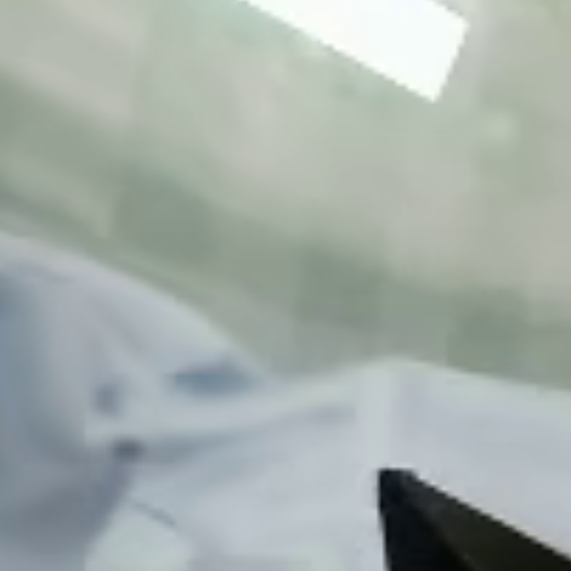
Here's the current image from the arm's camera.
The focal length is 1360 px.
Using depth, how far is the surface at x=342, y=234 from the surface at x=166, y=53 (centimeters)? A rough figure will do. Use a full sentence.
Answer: The Euclidean distance from the surface at x=342, y=234 to the surface at x=166, y=53 measures 9 cm.
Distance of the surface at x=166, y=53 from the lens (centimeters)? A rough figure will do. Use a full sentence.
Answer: In camera coordinates, the surface at x=166, y=53 has a depth of 43 cm.
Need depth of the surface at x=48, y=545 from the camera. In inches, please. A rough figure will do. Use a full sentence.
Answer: The z-distance from the camera to the surface at x=48, y=545 is 15 in.
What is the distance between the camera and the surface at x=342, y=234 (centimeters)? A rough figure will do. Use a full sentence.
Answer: Measured from the camera, the surface at x=342, y=234 is 47 cm away.
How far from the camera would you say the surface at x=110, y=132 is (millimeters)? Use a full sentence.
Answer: The estimated depth of the surface at x=110, y=132 from the camera is 411 mm.
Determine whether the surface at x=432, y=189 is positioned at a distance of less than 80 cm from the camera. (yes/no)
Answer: yes
